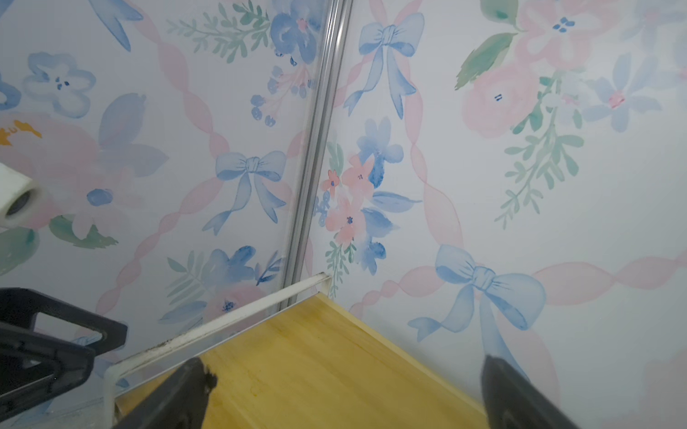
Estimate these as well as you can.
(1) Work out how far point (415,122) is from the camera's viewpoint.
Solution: around 19.0 in
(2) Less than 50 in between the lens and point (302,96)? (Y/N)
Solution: Y
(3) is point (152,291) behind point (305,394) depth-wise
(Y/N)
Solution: Y
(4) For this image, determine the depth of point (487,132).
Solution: around 15.6 in
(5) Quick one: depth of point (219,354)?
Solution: around 9.7 in
